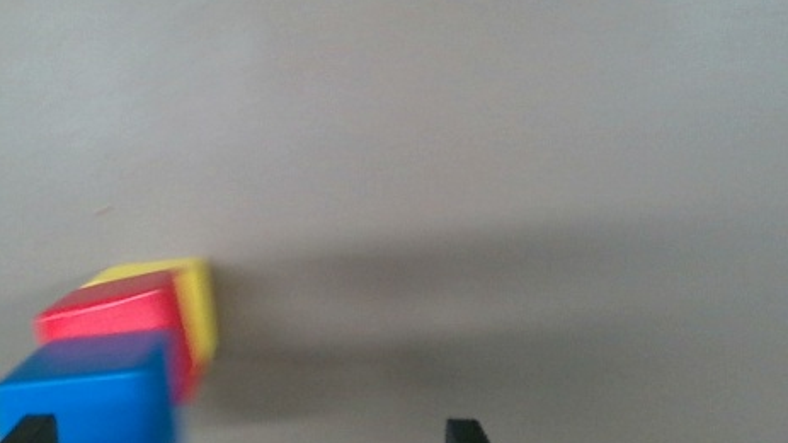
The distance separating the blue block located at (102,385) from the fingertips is 5.9 cm.
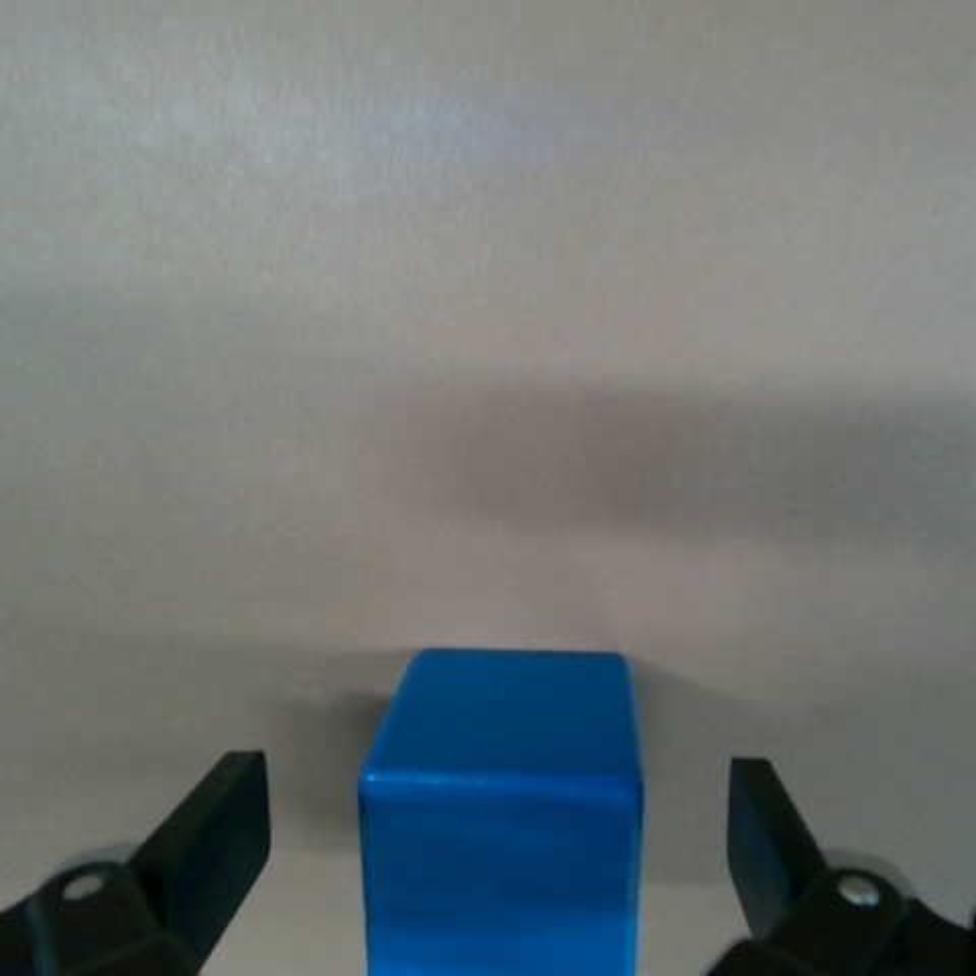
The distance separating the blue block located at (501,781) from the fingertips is 3.8 cm.
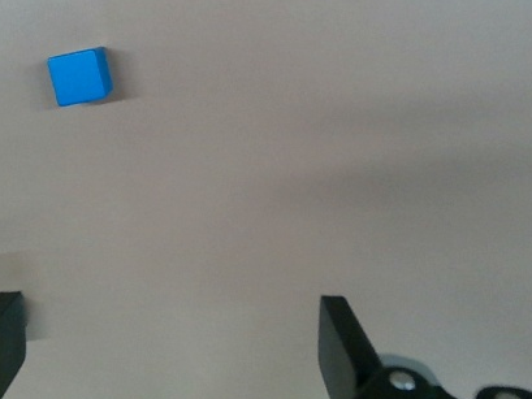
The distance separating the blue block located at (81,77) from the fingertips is 36.6 cm.
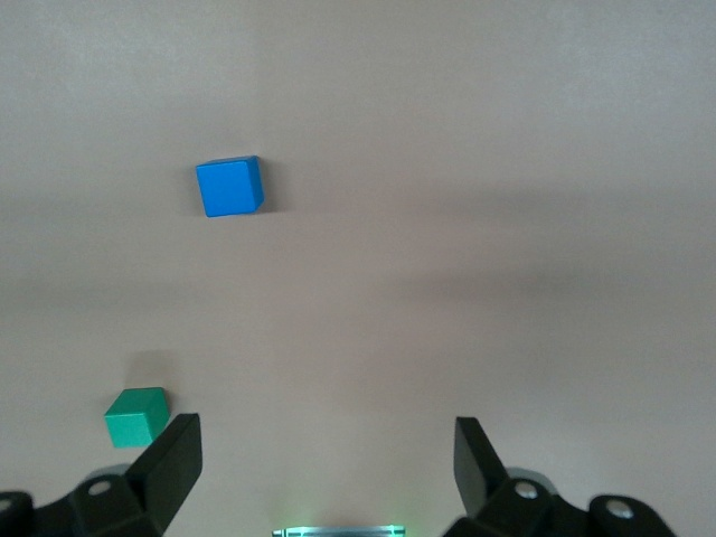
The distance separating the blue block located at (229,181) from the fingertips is 29.8 cm.
